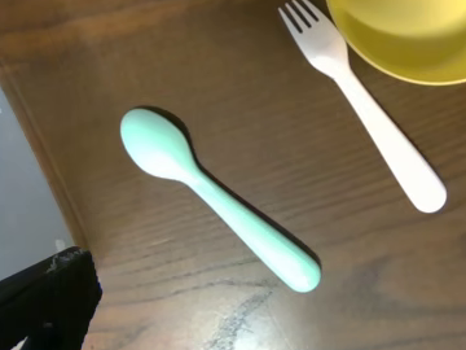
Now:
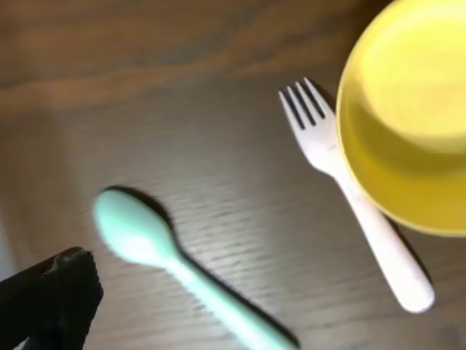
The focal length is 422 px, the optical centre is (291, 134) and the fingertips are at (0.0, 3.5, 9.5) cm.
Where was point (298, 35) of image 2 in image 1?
out of view
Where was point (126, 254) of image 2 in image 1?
[150, 169]
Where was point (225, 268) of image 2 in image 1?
[244, 182]
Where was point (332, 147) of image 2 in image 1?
[330, 51]
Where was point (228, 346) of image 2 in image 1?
[250, 271]
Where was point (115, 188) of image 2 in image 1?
[141, 107]
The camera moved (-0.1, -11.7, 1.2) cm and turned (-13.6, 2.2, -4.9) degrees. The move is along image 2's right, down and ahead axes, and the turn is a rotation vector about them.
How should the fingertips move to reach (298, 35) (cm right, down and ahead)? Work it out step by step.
Same point in image 1: out of view, so can't triangulate
Depth by eye ≈ 22.0 cm
Right of the camera = (x − centre x) × depth / focal length = (298 − 291) × 22.0 / 422 = 0.4 cm
Down from the camera = (y − centre y) × depth / focal length = (35 − 134) × 22.0 / 422 = -5.2 cm
Offset = (right, down, depth) − fingertips = (0.4, -5.2, 22.0) − (0.0, 3.5, 9.5) = (0.4, -8.7, 12.5) cm
Between the fingers? no
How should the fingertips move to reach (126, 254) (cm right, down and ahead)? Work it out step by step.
Same point in image 1: (150, 169)
Lens distortion: small
Corrected for the turn = (150, 169) rotated by (13.6, -2.2, 4.9) degrees = (132, 55)
Shift in y = 55 − 254 = -199 px
Pixels from centre = 55 − 134 = -79 px
Depth = (focal length × move down − pixels from centre × move ahead) / shift = (422 × (-11.7) − (-79) × 1.2) / (-199) = (-4937.4 − (-94.8)) / (-199) = -4842.6 / (-199) = 24.3 cm
Right of the camera = (x − centre x) × depth / focal length = (126 − 291) × 24.3 / 422 = -9.5 cm
Down from the camera = (y − centre y) × depth / focal length = (254 − 134) × 24.3 / 422 = 6.9 cm
Offset = (right, down, depth) − fingertips = (-9.5, 6.9, 24.3) − (0.0, 3.5, 9.5) = (-9.5, 3.4, 14.8) cm
Between the fingers? no
